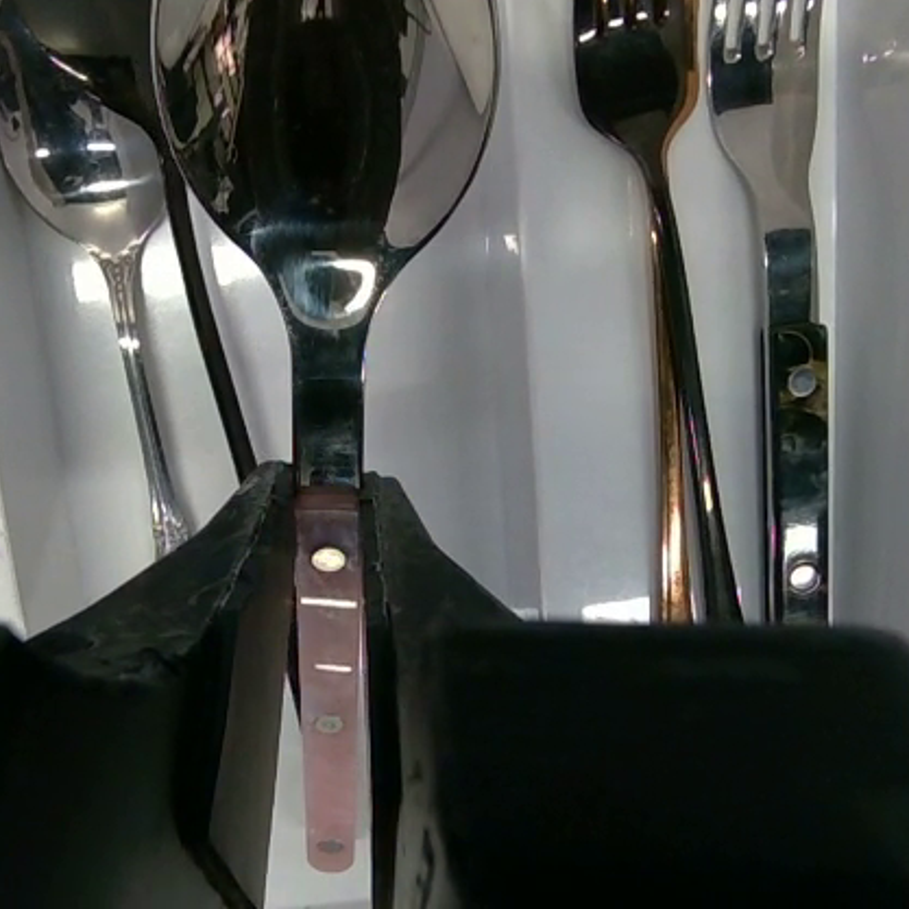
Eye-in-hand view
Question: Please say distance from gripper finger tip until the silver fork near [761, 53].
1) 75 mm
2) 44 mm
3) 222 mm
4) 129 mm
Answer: 4

